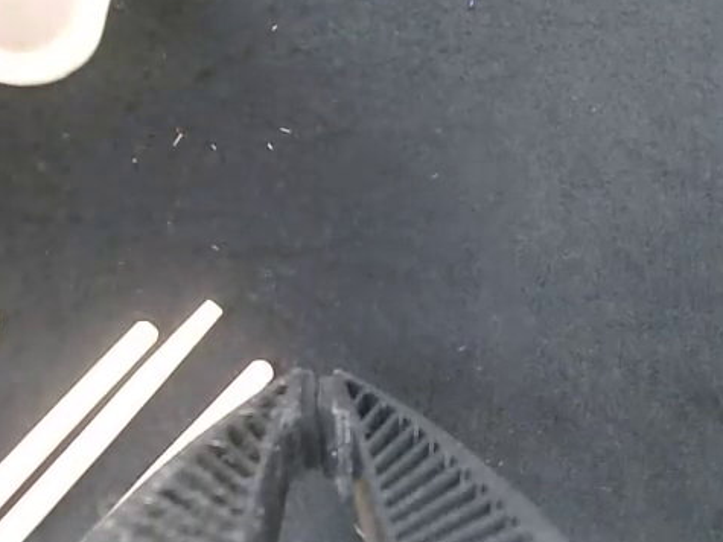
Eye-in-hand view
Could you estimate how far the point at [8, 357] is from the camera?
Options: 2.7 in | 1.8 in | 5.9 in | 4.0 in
5.9 in
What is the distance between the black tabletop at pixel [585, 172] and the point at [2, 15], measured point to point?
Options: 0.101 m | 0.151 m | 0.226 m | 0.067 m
0.151 m
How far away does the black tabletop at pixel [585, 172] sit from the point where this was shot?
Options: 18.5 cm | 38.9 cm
18.5 cm
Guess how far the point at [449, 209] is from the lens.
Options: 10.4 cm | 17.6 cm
17.6 cm
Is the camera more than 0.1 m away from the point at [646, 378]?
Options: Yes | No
Yes
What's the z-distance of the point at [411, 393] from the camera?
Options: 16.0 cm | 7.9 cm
16.0 cm
